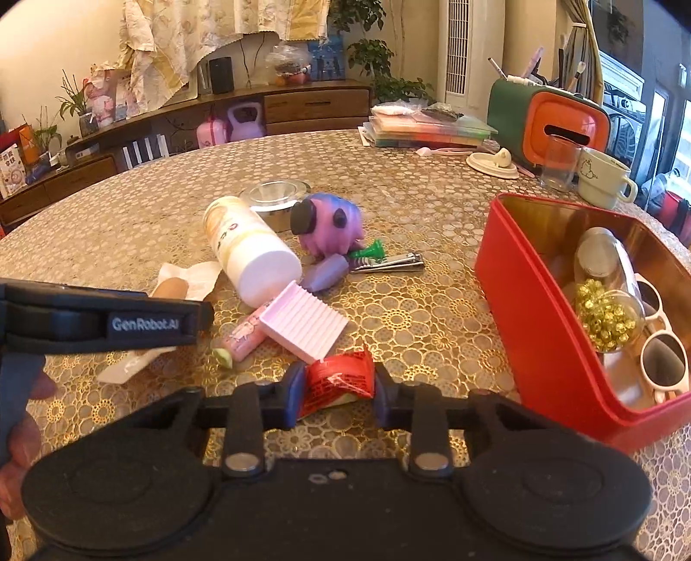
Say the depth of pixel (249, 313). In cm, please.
21.2 cm

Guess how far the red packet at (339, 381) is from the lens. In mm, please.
130 mm

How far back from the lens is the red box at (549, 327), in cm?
13.3 cm

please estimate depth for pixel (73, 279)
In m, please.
0.251 m

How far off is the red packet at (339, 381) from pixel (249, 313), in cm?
10.5 cm

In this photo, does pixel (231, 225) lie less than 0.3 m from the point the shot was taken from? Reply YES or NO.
YES

